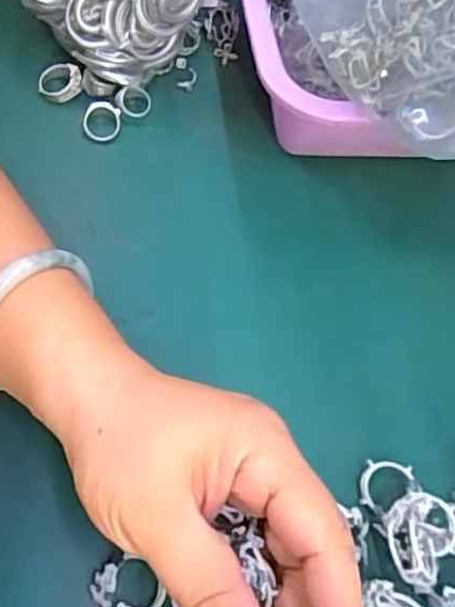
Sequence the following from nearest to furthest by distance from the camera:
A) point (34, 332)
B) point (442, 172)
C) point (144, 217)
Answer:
point (34, 332) < point (144, 217) < point (442, 172)

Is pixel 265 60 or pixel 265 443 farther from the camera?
pixel 265 60

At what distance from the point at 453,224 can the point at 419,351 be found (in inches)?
3.48

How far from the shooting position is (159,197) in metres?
0.383

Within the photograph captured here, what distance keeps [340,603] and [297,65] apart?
275 mm

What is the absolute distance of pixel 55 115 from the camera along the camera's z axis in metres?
0.384

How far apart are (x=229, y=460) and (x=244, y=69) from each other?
0.293m

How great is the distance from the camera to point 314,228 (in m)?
0.392

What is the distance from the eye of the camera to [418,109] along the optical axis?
1.058 feet

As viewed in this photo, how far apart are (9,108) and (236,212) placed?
0.160 meters

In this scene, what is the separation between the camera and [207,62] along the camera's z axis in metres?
0.421

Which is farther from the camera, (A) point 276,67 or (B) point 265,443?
(A) point 276,67

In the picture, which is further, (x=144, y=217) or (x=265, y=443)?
(x=144, y=217)

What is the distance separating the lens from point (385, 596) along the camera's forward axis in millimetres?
301

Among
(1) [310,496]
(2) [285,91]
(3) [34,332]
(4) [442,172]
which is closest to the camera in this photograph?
(1) [310,496]

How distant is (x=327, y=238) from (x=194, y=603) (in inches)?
8.93

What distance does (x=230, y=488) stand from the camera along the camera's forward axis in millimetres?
233

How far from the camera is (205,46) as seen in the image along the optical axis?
0.425 metres

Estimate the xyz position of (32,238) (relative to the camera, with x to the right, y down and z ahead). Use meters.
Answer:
(-0.091, -0.030, 0.288)

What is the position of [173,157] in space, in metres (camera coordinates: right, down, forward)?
(-0.034, -0.092, 0.393)

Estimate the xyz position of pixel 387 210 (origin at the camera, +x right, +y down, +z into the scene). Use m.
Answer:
(0.097, -0.060, 0.410)

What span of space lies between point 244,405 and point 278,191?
7.45 inches

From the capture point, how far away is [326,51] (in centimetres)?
29.2
